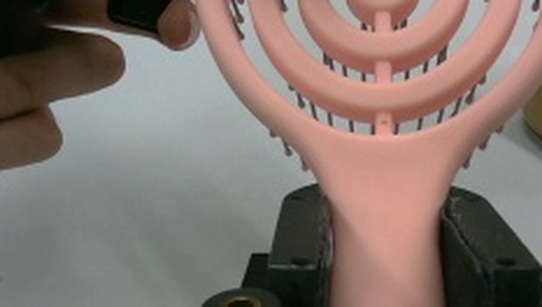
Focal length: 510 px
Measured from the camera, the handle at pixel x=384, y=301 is 8.6 cm away.
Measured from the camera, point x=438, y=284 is 8.8 cm away.
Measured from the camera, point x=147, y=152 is 30.5 cm away.
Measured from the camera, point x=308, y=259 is 7.5 cm away.
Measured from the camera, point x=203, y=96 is 33.6 cm away.
